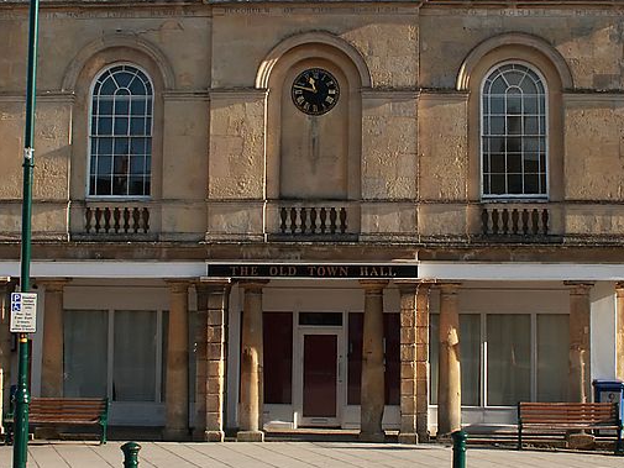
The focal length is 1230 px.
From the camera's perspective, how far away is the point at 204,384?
23626 mm

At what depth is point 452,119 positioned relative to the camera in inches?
929

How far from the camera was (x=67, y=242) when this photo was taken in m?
23.9

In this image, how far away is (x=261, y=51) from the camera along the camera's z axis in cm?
2383

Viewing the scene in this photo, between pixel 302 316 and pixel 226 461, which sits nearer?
pixel 226 461

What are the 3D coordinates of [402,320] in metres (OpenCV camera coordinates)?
(1.71, 1.64, 23.27)

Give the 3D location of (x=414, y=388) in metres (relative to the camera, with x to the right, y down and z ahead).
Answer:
(1.93, 2.91, 23.20)

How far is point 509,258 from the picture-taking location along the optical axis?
2313 cm

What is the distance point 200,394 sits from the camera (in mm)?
23728

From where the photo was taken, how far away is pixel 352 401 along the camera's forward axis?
2523 centimetres

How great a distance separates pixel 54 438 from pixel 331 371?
18.6ft

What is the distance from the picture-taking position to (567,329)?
24830mm

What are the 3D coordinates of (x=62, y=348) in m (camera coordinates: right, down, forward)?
(-4.96, 2.28, 24.74)

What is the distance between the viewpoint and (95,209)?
2417 centimetres

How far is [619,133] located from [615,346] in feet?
14.7

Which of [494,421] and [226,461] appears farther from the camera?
[494,421]

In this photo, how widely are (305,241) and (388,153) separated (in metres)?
2.30

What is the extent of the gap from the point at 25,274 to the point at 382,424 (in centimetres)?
910

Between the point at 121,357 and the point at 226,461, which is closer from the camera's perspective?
the point at 226,461

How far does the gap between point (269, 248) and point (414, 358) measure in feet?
11.2

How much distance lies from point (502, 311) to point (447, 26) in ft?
19.5
